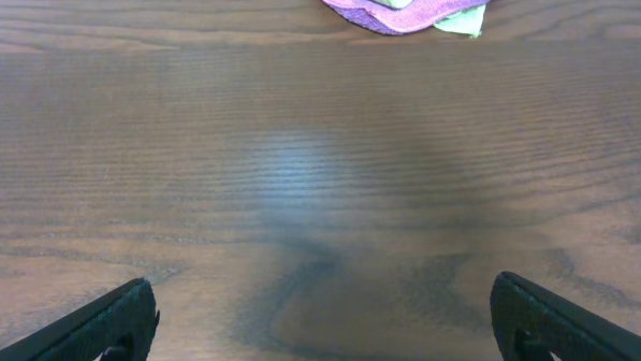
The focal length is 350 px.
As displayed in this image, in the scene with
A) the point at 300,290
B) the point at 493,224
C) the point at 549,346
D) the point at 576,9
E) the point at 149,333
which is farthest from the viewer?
the point at 576,9

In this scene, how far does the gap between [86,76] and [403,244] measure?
0.258m

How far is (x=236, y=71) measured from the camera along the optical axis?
26.5cm

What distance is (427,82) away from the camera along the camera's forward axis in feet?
0.870

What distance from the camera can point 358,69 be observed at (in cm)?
27.0

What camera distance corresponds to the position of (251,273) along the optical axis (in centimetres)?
18.9

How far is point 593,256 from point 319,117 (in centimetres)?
18.5

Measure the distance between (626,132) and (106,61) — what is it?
1.272ft

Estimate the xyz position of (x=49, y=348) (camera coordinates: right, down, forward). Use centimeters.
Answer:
(-4.8, 3.0, 6.0)

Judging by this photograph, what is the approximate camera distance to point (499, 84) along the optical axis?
10.47 inches

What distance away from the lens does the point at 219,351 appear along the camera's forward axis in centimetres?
16.9

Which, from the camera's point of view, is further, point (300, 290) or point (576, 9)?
point (576, 9)

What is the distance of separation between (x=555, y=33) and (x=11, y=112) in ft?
1.414

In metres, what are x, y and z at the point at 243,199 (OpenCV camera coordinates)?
(-0.047, 0.011, 0.211)

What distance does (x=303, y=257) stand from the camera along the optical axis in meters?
0.195

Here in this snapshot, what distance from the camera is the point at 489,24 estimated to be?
11.87 inches

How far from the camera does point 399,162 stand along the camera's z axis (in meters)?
0.228

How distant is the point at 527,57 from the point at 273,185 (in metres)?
0.232

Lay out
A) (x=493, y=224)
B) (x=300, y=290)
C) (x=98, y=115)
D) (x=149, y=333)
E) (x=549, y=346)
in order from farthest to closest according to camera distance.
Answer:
(x=98, y=115) > (x=493, y=224) > (x=300, y=290) > (x=149, y=333) > (x=549, y=346)

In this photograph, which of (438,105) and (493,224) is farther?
(438,105)

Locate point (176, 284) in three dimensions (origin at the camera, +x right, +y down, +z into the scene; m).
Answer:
(-0.077, 0.055, 0.185)

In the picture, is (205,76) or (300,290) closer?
(300,290)

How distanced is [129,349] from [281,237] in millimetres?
119
